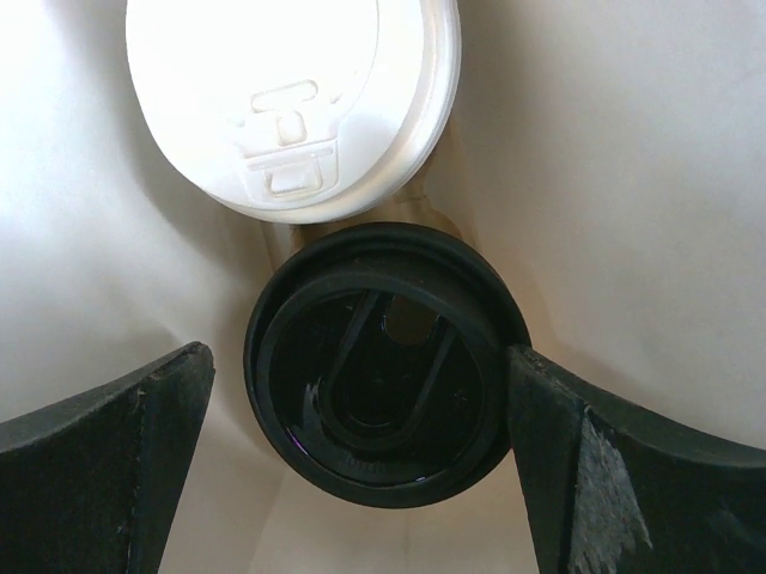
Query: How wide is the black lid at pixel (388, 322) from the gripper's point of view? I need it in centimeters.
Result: For the black lid at pixel (388, 322), the width is 7 cm.
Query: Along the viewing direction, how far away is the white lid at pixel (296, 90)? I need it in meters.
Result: Relative to the camera, the white lid at pixel (296, 90) sits at a depth of 0.13 m.
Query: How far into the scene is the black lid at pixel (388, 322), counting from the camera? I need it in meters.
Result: The black lid at pixel (388, 322) is at a depth of 0.15 m.
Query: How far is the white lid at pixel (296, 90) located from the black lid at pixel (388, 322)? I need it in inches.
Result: Measured point to point, the white lid at pixel (296, 90) and the black lid at pixel (388, 322) are 3 in apart.
